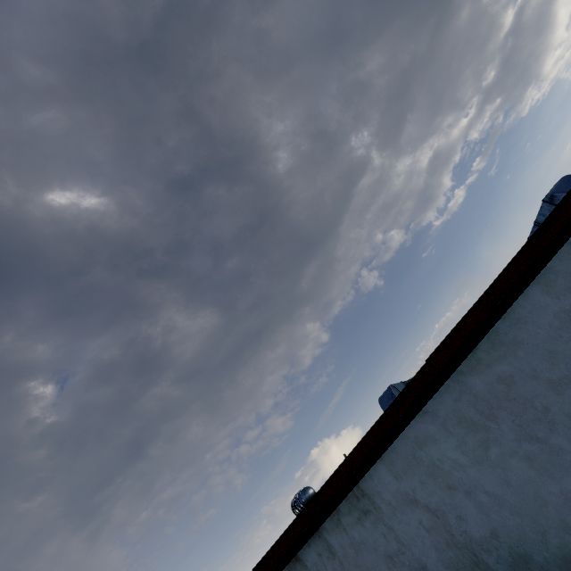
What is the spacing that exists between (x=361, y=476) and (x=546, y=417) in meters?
1.95

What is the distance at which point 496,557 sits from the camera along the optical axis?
2.62 m

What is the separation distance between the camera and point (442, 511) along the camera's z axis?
9.52ft

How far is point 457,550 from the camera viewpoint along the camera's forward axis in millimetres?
2777

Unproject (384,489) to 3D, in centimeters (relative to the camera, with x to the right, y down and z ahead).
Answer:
(112, 230, 322)

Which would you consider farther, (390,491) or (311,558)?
(311,558)

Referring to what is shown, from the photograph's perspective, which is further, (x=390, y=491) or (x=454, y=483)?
(x=390, y=491)

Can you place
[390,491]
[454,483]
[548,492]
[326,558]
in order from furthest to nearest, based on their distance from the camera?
[326,558] → [390,491] → [454,483] → [548,492]

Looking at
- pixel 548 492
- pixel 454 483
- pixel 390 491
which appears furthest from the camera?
pixel 390 491

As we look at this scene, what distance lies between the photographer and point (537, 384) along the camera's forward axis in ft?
8.93

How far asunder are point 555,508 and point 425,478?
1033 millimetres

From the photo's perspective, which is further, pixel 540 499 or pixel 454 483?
pixel 454 483

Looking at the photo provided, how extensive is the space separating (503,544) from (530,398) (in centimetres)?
134

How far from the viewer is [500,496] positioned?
270cm

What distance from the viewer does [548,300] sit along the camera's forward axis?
9.22 feet

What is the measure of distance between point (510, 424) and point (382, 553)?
1966mm

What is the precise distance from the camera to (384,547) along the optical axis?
3.11 meters

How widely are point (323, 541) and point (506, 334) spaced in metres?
3.21

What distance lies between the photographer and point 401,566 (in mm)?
2988

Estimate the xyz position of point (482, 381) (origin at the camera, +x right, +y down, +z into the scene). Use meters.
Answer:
(2.04, 0.99, 2.96)

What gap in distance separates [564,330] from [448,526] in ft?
7.32

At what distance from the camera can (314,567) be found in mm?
3449

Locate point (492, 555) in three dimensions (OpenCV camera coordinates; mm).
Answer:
(1914, 2491, 2635)
